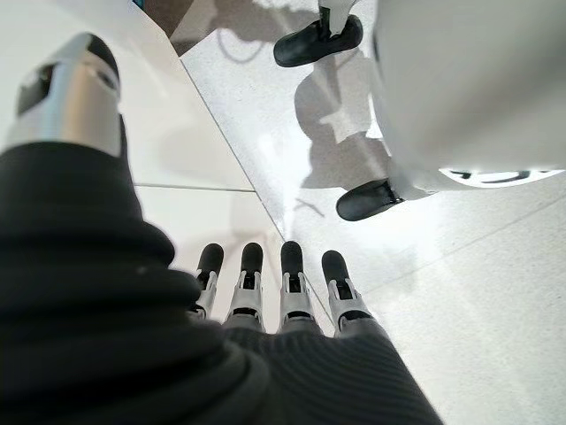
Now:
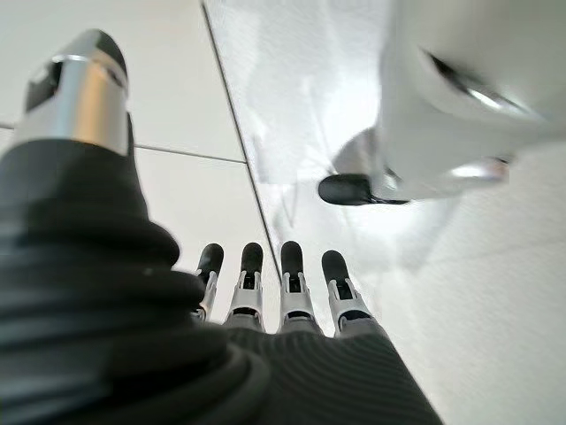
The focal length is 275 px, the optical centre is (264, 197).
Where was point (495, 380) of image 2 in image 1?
out of view
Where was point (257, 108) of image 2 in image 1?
[253, 140]
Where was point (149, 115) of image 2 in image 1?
[166, 159]
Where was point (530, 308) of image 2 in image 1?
out of view
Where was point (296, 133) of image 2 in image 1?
[297, 153]
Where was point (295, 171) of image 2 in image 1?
[307, 189]
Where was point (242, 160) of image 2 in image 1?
[251, 189]
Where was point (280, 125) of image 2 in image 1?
[280, 150]
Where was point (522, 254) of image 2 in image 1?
[558, 211]
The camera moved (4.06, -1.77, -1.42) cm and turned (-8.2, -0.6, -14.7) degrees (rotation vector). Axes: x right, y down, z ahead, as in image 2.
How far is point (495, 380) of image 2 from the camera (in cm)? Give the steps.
Match in image 1: out of view, so can't triangulate
Depth ≈ 53.1 cm
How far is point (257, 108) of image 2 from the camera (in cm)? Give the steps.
Match in image 1: (253, 140)
Lens distortion: small
With the camera's turn undone = (253, 140) rotated by (8.2, 0.6, 14.7) degrees = (276, 97)
Shift in x = 276 - 257 = 19 px
Pixels from centre = 276 - 264 = 12 px
Depth = (focal length * move right - pixels from centre * move ahead) / shift = (275 * 4.06 - 12 * (-1.42)) / 19 = (1116.5 - (-17.04)) / 19 = 1133.54 / 19 = 59.7 cm
